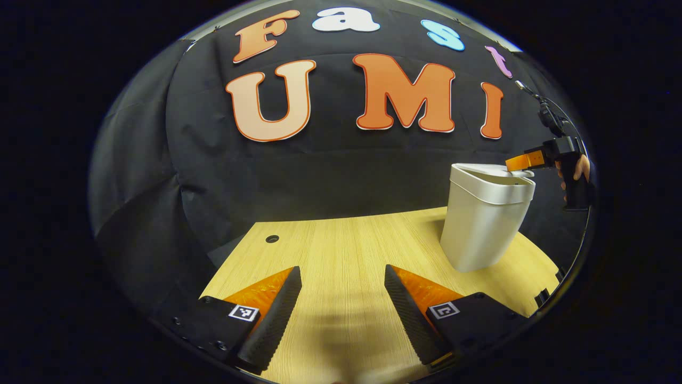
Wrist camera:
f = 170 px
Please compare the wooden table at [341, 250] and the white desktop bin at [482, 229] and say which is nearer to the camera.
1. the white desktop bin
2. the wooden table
1
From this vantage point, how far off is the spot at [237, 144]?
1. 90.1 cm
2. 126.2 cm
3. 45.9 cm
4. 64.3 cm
3
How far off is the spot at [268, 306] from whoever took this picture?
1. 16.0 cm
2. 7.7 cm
2
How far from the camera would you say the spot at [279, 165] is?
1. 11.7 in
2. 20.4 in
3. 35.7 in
2
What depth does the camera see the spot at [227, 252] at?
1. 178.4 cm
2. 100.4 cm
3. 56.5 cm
3
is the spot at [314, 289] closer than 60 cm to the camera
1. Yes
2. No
1
